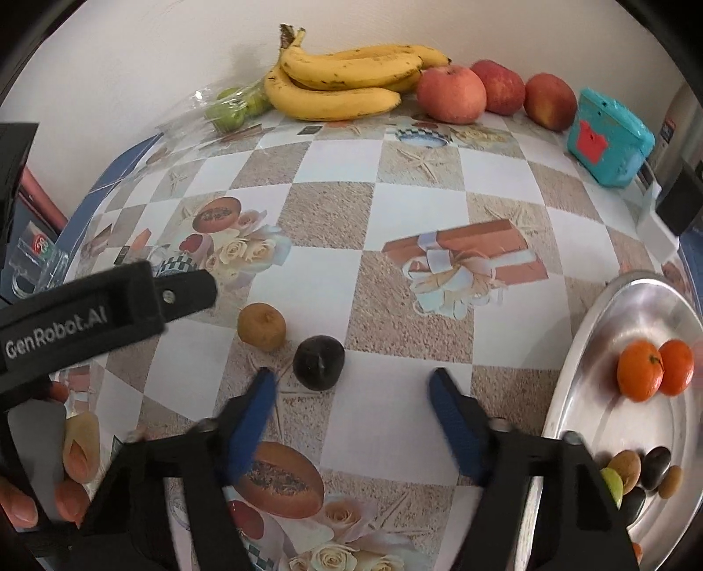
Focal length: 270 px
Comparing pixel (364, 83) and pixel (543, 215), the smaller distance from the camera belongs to pixel (543, 215).
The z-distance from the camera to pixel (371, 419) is 12 cm.
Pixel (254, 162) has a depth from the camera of 23 cm.
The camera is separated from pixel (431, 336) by 13 cm.
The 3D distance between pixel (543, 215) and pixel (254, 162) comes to 26 cm.
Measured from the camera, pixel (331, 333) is 14 cm away.
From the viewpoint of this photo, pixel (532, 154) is 19 cm away.
